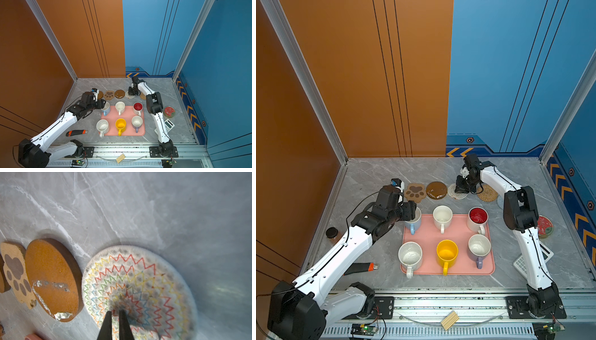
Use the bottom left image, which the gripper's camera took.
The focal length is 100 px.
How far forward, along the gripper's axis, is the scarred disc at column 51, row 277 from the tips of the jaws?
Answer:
Ignoring sideways offset, the scarred disc at column 51, row 277 is ahead of the fingertips along the tool axis by 4.2 cm.
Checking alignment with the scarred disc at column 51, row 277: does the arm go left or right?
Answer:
Relative to the end effector, the scarred disc at column 51, row 277 falls on the left.
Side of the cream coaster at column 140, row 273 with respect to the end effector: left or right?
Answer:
To line up with the cream coaster at column 140, row 273, the gripper must shift right.
